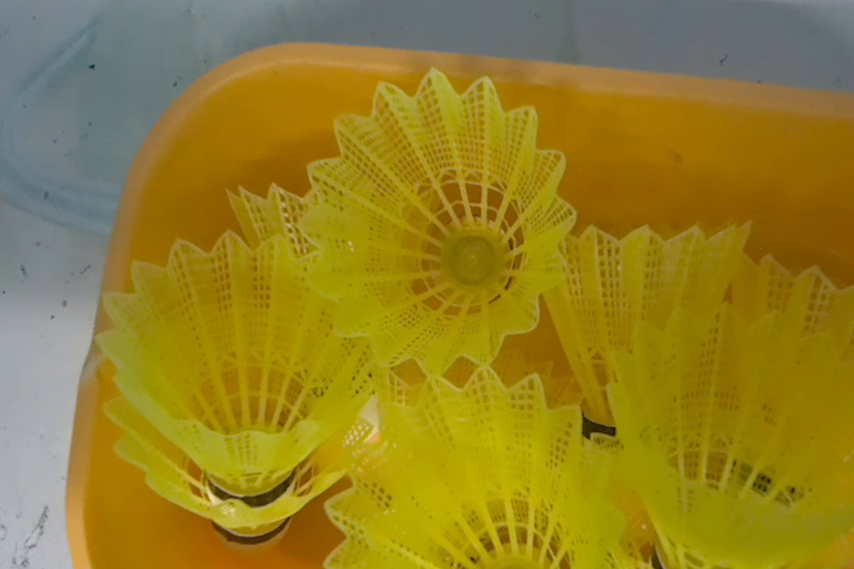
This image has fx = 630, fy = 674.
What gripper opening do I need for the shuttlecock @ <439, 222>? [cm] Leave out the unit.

6.5

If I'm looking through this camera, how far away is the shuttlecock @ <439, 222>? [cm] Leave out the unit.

16.7

